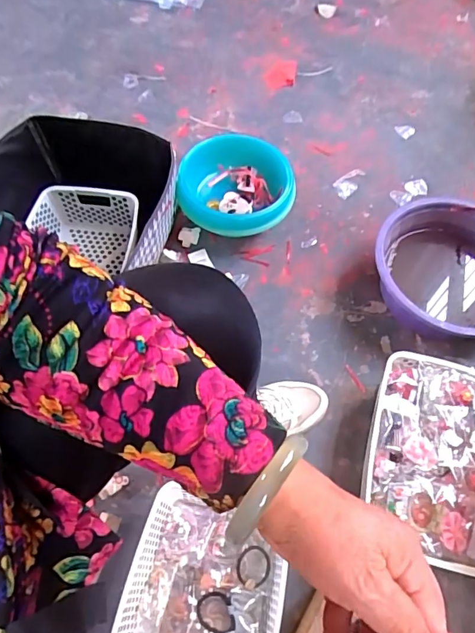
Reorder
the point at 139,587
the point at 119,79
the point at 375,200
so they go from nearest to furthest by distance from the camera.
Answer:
the point at 139,587 → the point at 375,200 → the point at 119,79

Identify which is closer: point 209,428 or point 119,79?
point 209,428

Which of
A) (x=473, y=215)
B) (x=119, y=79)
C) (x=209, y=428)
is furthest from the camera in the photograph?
(x=119, y=79)

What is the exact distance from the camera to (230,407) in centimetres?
27.3

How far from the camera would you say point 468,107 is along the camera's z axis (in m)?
1.158

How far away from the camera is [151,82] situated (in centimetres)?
126.8

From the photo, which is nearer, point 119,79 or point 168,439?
point 168,439

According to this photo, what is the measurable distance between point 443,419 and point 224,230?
0.517 m

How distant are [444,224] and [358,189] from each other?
226mm

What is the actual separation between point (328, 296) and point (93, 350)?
2.293ft

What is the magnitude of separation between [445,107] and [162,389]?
1.197 meters

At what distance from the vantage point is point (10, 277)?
27.5 centimetres

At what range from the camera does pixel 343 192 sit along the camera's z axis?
104.3 centimetres

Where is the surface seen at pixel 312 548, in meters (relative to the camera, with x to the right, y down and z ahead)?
(0.039, 0.119, 0.236)

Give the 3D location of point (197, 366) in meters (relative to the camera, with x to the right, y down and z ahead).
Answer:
(-0.025, 0.031, 0.286)

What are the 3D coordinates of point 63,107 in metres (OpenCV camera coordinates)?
(-0.484, -0.581, 1.283)

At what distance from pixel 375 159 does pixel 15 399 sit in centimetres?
102.6

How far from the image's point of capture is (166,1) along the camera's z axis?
5.460 ft

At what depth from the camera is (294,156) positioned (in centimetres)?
110.2

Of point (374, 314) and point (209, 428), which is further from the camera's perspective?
point (374, 314)

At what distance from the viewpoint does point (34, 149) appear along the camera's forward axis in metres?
0.939

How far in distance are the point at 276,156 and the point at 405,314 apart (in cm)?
40.9

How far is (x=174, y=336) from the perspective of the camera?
29.7 cm
